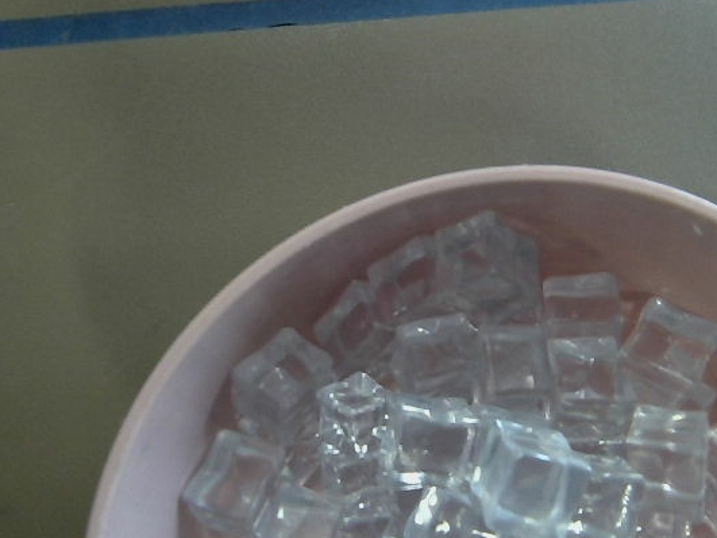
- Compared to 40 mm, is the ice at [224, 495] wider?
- No
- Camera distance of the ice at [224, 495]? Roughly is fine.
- 18 cm
